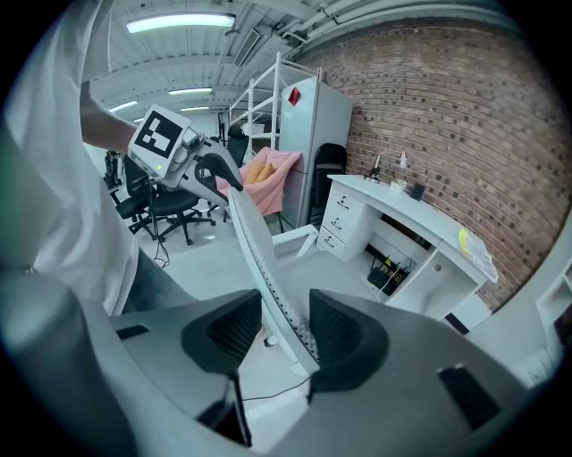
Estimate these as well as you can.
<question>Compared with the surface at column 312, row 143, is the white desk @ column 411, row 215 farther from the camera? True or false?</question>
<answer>false</answer>
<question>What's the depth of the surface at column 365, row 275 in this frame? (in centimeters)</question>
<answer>111.3cm</answer>
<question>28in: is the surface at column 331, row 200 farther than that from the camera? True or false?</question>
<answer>true</answer>
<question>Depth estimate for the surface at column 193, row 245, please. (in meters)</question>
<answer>1.241m</answer>
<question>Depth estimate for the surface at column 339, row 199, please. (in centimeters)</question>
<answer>100.1cm</answer>
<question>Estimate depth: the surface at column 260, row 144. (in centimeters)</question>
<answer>254.1cm</answer>
